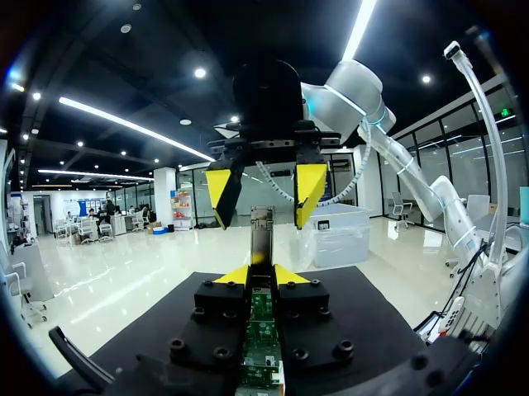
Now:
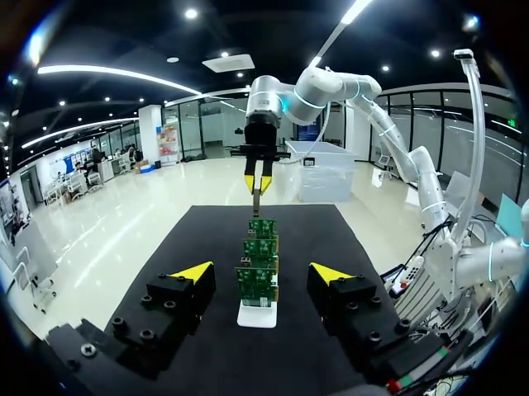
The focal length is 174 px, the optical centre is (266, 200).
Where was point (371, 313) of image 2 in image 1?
on the gripper
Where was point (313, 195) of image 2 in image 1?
[330, 260]
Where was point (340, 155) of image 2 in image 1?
[354, 213]
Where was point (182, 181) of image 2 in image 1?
[195, 248]
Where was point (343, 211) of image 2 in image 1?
[365, 271]
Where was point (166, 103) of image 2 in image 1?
[180, 167]
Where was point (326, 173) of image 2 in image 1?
[341, 235]
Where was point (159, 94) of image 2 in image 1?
[174, 157]
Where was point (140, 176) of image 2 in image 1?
[153, 236]
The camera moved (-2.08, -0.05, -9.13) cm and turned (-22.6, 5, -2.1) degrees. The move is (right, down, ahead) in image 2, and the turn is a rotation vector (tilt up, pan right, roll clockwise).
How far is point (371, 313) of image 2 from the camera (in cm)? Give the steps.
Match in image 1: it moves with the camera, so can't triangulate
Depth ~ 5.2 cm
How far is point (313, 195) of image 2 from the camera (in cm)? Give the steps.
Match in image 1: (330, 260)
Lens distortion: too large to triangulate
Depth ~ 251.7 cm
